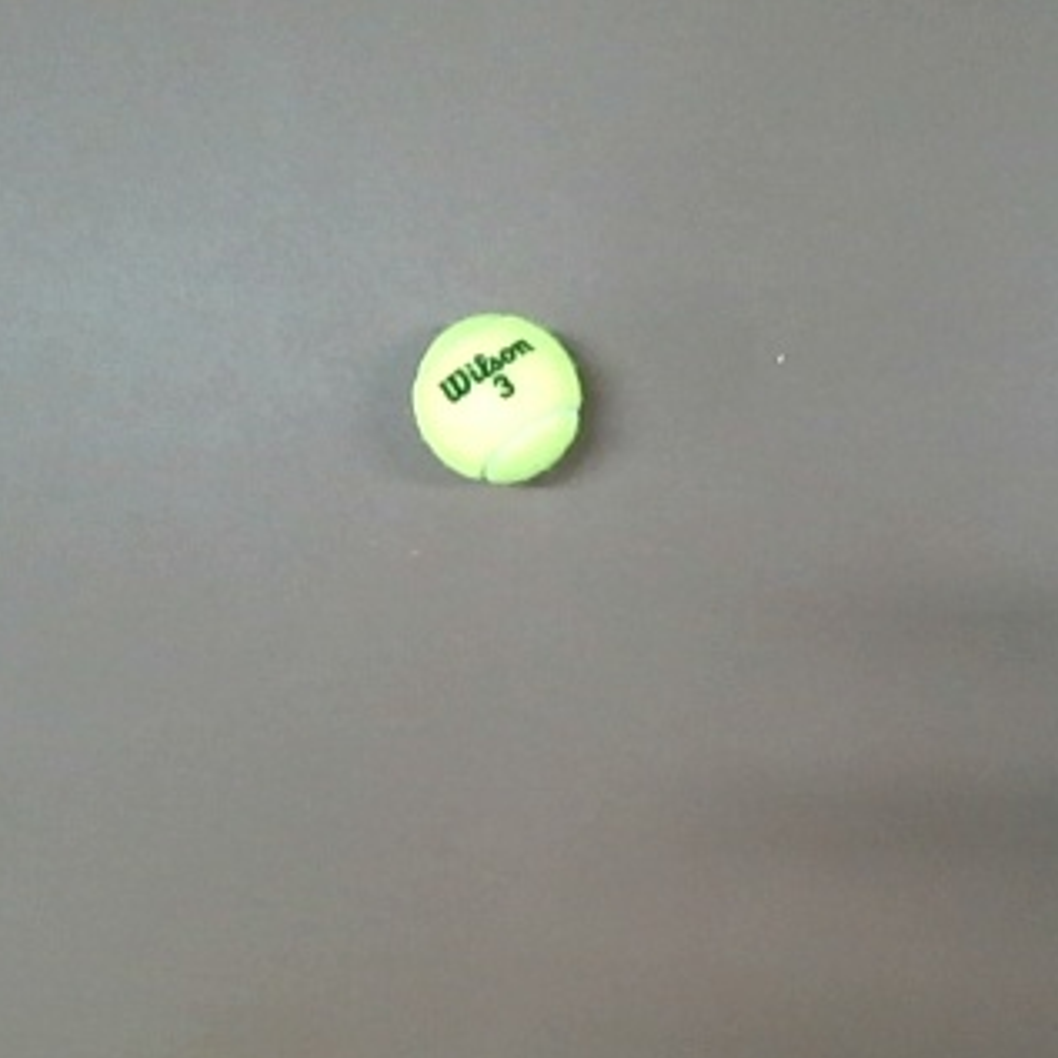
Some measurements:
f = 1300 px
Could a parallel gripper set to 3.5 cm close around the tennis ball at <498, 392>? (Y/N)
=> N
